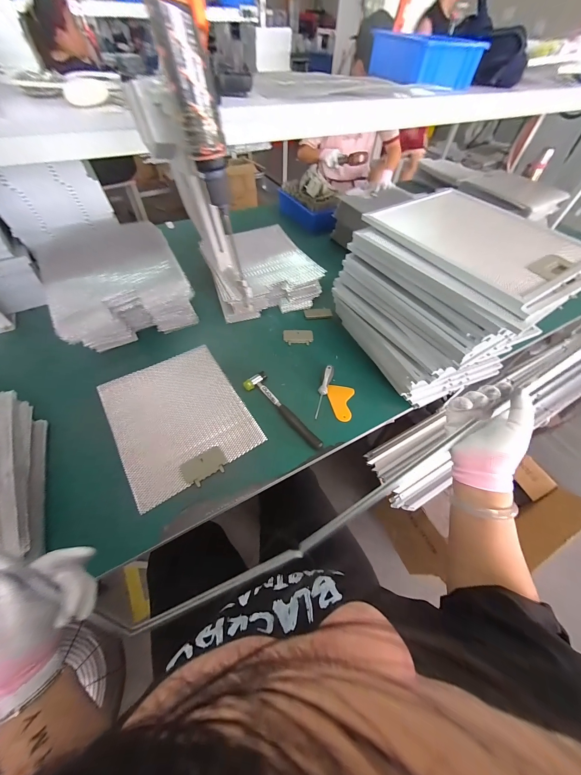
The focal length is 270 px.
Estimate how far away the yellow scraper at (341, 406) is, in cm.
65.8
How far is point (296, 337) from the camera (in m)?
0.78
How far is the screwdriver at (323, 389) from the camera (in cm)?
66.1
